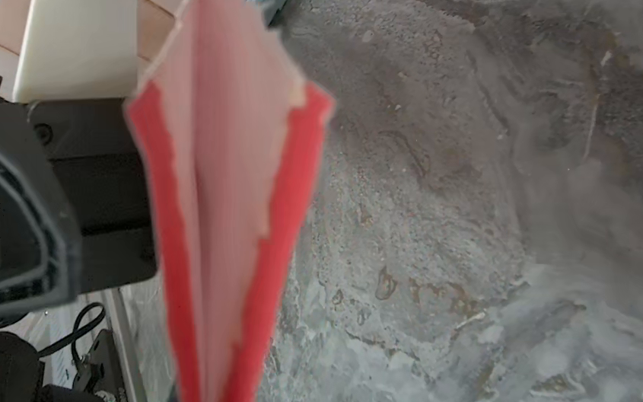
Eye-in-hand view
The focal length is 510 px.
pixel 286,383 z-depth: 0.335 m
pixel 360,389 z-depth: 0.297 m
pixel 592,68 z-depth: 0.258 m
pixel 310,334 z-depth: 0.333 m
